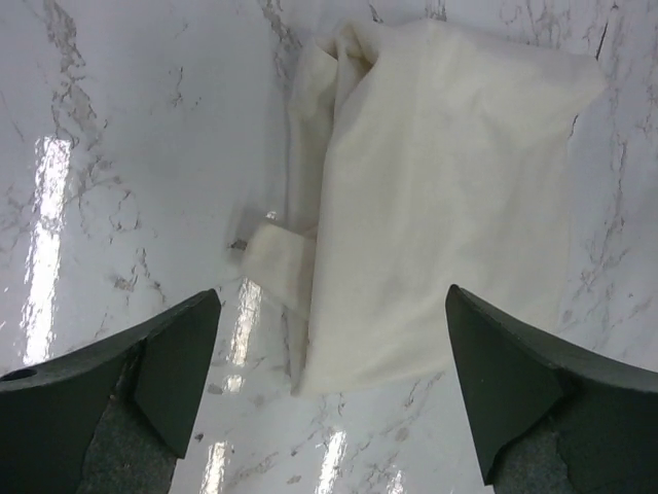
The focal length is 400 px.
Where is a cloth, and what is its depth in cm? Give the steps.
Pixel: (430, 126)
Opposite edges: (389, 381), (460, 28)
Size in pixels = √((460 − 389)² + (381 − 28)²) = 360 px
Actual size ≈ 21.3 cm
Distance = focal length × actual size / size in pixels = 400 × 21.3 / 360 = 23.7 cm
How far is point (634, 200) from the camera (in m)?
0.375
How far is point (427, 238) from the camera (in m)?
0.240
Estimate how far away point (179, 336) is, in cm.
11.2
